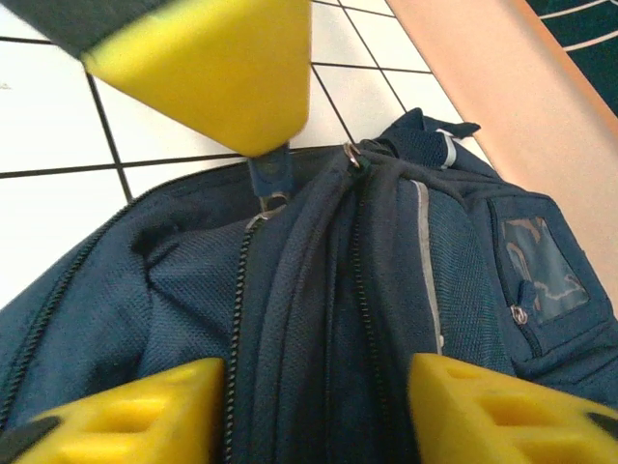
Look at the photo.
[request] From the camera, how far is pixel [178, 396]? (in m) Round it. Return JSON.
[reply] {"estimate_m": 0.07}
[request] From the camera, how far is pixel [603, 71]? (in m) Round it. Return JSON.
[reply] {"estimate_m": 0.39}
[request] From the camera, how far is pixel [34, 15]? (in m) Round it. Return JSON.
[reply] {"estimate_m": 0.05}
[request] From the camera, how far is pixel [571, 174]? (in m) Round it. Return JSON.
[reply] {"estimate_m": 0.42}
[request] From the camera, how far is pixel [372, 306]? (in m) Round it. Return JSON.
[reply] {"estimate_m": 0.10}
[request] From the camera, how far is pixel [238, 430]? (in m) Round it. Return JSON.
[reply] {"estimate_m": 0.08}
